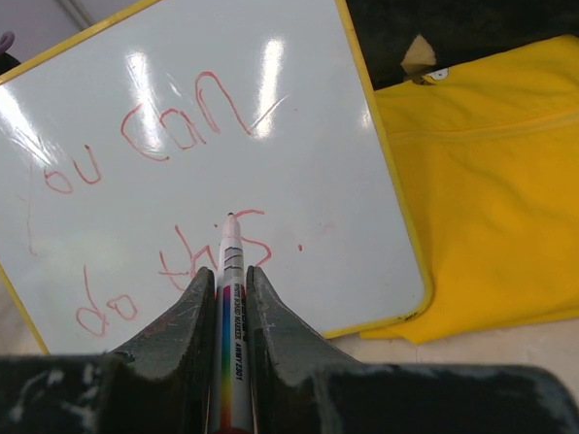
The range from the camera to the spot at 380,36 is 0.418 metres.
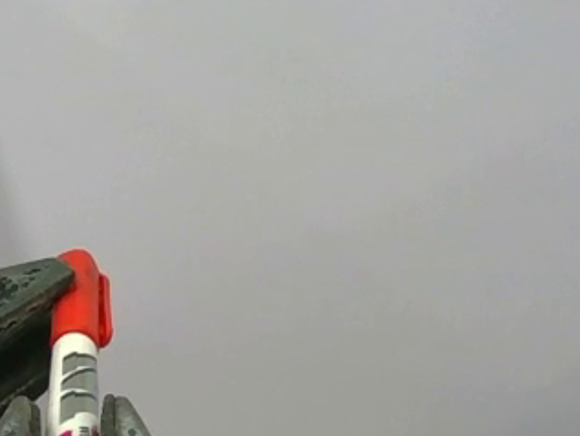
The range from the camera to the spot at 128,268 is 0.795 metres.
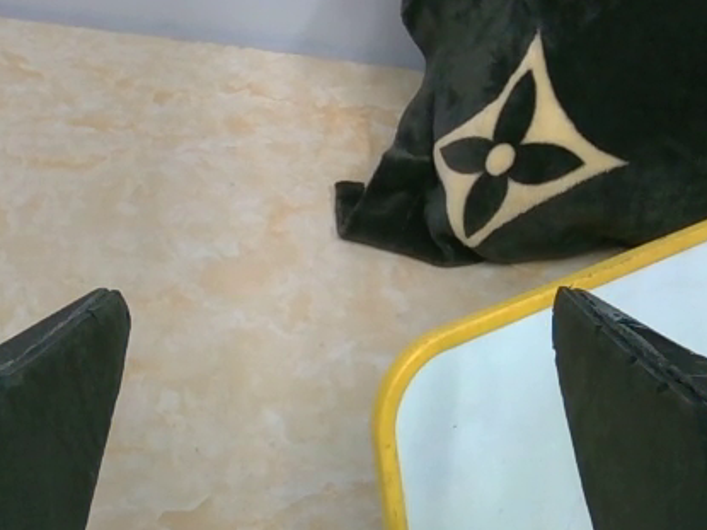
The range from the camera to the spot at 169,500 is 0.424 metres.
